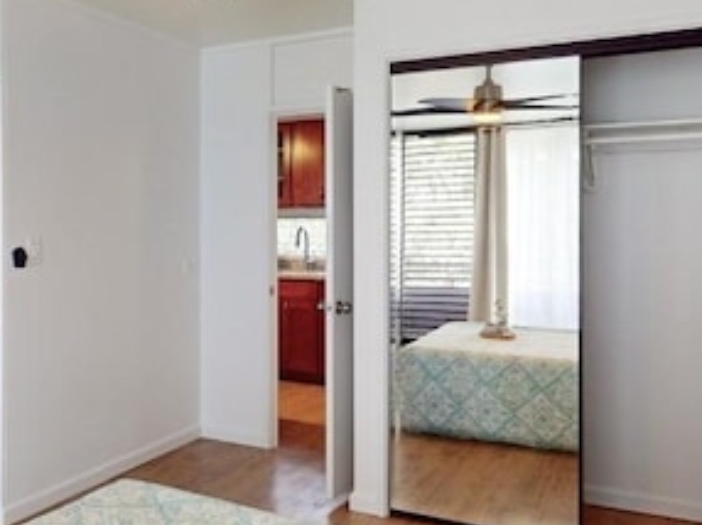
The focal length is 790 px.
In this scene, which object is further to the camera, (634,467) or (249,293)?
(249,293)

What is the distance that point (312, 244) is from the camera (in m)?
7.72

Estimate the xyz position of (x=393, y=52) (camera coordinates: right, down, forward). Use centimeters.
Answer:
(18, -102, 391)

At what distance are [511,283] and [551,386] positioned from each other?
1.65 feet

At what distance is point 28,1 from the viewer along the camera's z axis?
11.9 ft

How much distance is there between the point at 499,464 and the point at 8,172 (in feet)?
9.09

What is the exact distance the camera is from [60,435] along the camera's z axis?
3947 mm

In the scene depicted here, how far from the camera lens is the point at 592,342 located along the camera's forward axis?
4.29 metres

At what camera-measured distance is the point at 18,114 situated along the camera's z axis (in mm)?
3599

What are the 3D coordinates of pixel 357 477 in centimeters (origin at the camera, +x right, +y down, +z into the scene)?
(0, 106, 406)

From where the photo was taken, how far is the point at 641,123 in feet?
13.5

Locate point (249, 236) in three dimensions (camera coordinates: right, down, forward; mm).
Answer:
(-686, -172, 5152)

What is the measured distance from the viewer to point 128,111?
14.6 ft

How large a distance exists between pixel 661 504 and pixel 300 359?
11.3 feet

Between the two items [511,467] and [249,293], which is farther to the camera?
[249,293]

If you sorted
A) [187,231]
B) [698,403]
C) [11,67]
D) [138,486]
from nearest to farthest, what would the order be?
[138,486]
[11,67]
[698,403]
[187,231]

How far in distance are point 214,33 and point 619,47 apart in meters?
2.30

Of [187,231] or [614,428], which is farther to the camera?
[187,231]

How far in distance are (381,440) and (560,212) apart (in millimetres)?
1356

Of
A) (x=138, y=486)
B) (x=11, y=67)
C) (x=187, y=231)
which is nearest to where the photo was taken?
(x=138, y=486)

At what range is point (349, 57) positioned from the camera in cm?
485

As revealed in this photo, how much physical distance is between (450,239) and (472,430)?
0.98 meters

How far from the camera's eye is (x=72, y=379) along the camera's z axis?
13.2 feet
